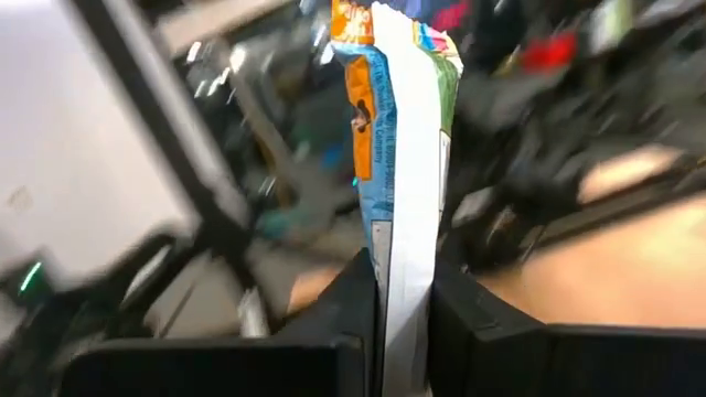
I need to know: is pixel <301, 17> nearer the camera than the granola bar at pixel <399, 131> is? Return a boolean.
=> false
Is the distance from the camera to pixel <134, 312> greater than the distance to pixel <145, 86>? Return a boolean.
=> true
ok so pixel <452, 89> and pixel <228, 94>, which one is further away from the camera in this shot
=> That's pixel <228, 94>.
